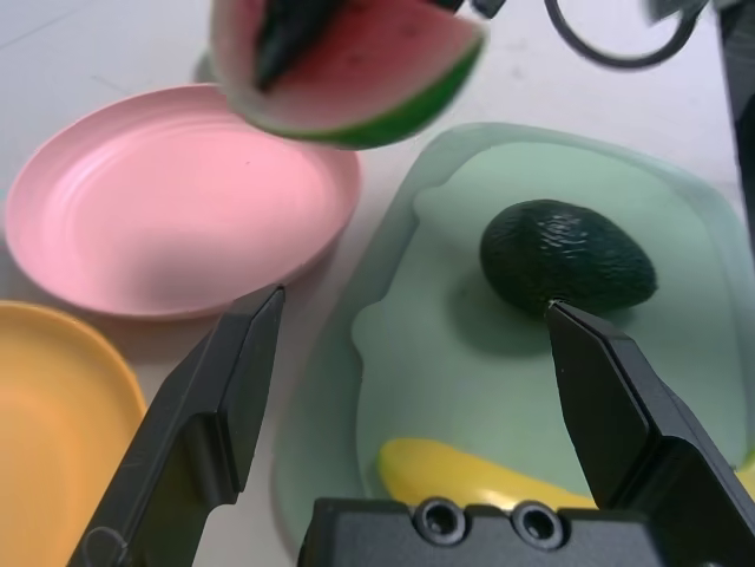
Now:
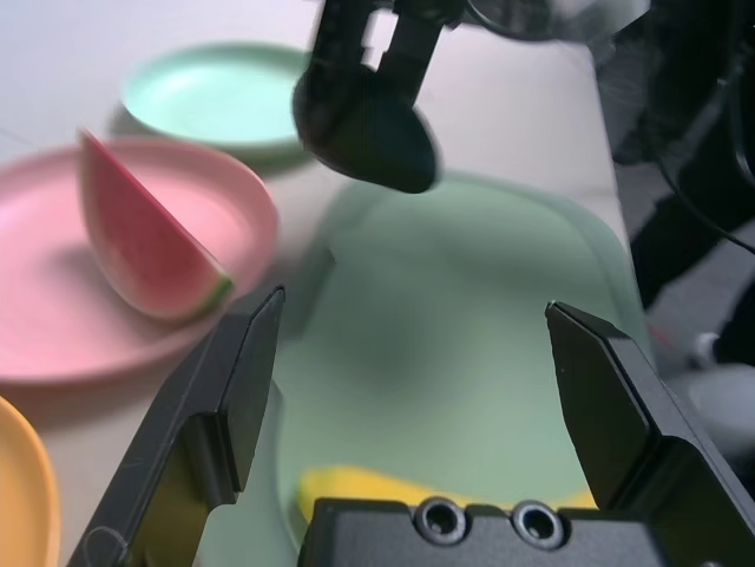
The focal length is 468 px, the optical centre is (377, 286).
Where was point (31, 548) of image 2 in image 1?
hidden
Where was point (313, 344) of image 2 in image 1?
[395, 308]
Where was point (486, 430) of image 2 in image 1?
hidden
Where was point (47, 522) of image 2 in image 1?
hidden
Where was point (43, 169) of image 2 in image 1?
[137, 115]
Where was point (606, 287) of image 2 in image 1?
[719, 269]
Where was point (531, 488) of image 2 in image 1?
hidden
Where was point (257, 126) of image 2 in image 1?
hidden
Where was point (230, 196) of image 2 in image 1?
[314, 149]
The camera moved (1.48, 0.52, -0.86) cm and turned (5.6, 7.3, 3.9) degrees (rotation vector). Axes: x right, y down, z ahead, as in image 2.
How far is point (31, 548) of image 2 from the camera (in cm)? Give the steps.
Match in image 1: hidden, so can't triangulate
Estimated depth ≈ 17.4 cm
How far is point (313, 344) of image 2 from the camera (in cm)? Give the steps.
Match in image 1: (395, 308)
Lens distortion: small
Corrected for the turn = (395, 308) rotated by (-5.6, -7.3, -3.9) degrees = (338, 355)
Parallax in x = 338 - 313 = 25 px
Pixels from centre = 338 - 377 = -39 px
Depth = (focal length · move right - pixels from centre · move ahead) / parallax = (468 · 1.48 - (-39) · (-0.86)) / 25 = (692.64 - 33.54) / 25 = 659.1 / 25 = 26.4 cm
